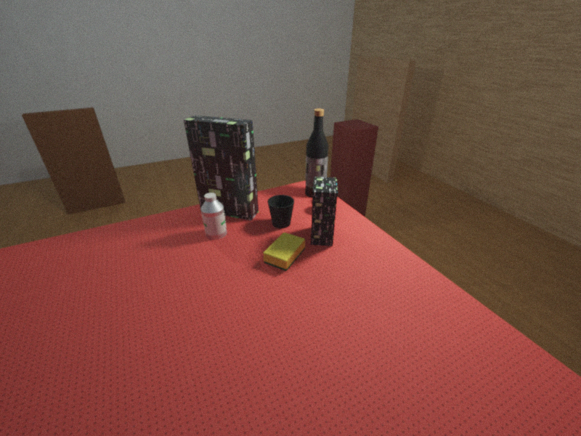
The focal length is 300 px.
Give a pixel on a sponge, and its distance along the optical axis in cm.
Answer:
(284, 251), 76.8 cm

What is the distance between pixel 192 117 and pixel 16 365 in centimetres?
68.5

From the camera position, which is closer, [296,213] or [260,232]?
[260,232]

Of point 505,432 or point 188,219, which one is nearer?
point 505,432

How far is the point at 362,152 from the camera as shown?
2080 mm

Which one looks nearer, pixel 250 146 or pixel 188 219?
pixel 250 146

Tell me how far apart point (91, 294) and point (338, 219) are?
69.5 cm

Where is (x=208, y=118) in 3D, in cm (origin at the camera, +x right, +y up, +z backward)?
(-23.6, 28.8, -86.4)

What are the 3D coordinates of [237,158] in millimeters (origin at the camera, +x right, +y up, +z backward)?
(-151, 169, -857)

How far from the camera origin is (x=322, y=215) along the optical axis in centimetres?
79.4

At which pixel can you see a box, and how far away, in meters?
(324, 211), 0.786 meters

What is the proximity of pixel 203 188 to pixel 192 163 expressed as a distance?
0.276ft

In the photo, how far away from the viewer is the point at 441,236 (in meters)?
2.458

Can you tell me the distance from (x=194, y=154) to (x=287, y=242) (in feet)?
1.284

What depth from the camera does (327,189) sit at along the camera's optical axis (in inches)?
30.34

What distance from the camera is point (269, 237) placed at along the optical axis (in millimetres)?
879

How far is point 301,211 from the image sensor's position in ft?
3.297

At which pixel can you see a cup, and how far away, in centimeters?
[281,213], 88.0 centimeters

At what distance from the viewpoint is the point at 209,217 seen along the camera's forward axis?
0.832 m

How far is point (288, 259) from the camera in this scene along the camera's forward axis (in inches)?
29.43
